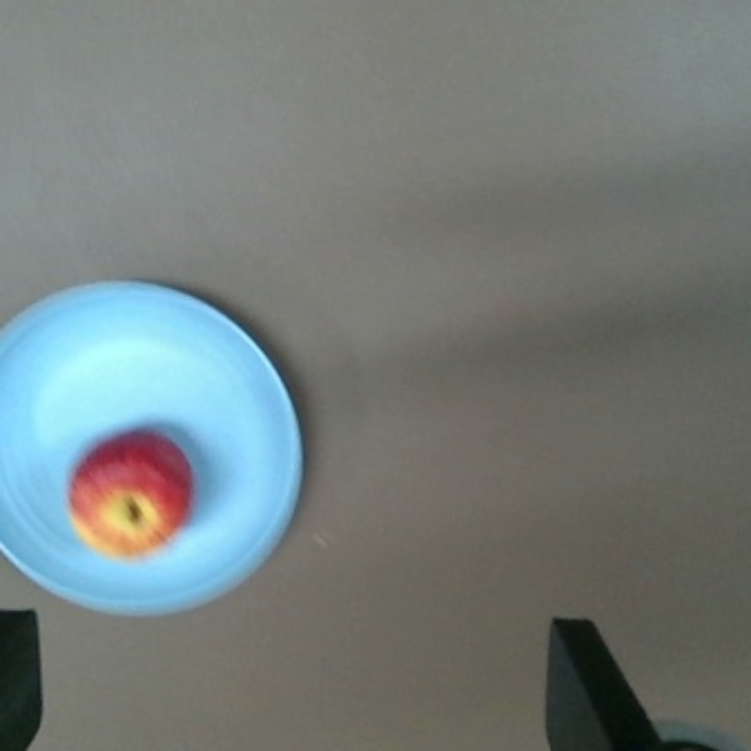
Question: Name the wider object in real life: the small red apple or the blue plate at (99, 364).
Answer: The blue plate

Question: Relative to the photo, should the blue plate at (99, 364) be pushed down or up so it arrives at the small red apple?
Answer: Down

